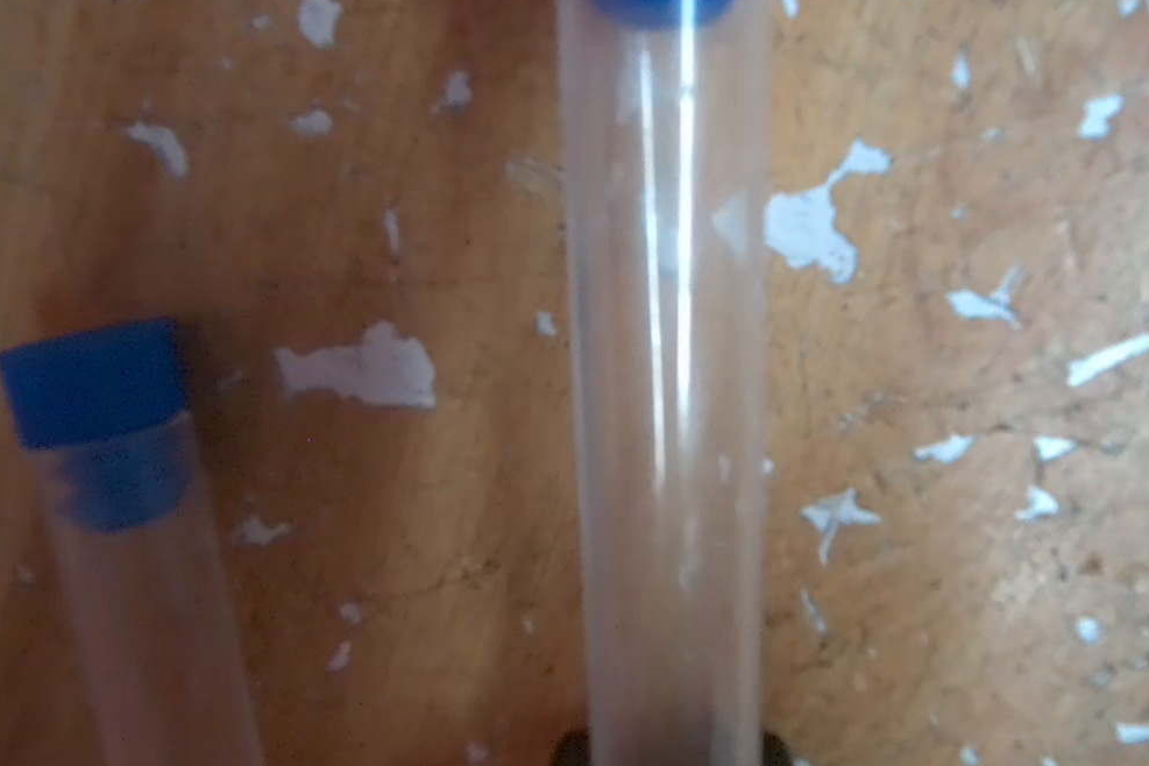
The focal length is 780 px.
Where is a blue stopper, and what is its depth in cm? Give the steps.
Location: (92, 384)
Edges: (83, 332), (131, 526)
Apparent size = sqrt((131 - 83)**2 + (526 - 332)**2) = 200 px
Physical size ~ 2.1 cm
Depth = focal length * physical size / apparent size = 780 * 2.1 / 200 = 8.2 cm
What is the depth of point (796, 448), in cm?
8.9
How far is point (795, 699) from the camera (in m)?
0.094
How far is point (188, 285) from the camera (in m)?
0.092
